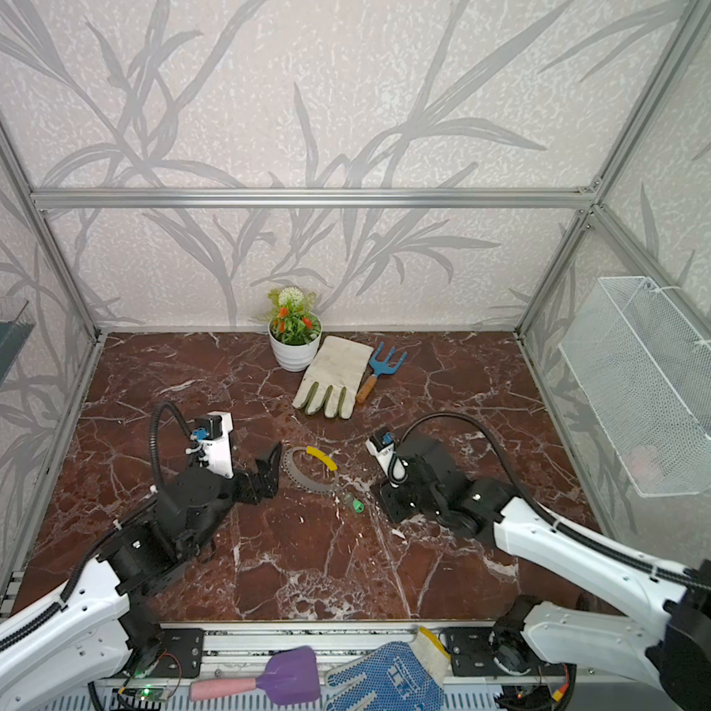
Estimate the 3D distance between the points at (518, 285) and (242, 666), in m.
1.07
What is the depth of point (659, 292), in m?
0.79
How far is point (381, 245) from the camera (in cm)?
109.2
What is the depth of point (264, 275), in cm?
115.7
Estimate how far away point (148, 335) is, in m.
1.25
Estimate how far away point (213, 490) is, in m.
0.55
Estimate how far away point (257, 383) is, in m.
1.13
